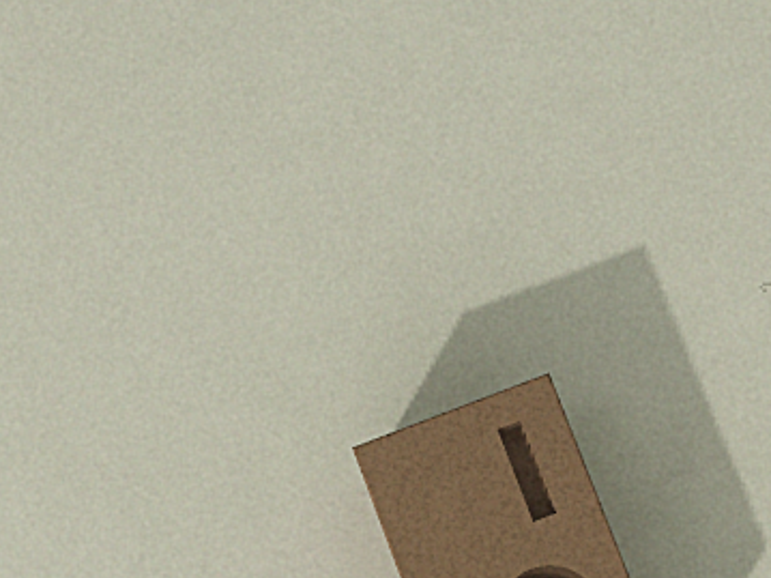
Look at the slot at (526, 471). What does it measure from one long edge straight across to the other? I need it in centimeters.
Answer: 0.5
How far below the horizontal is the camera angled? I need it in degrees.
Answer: 76
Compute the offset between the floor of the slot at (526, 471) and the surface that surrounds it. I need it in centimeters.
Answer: 0.5
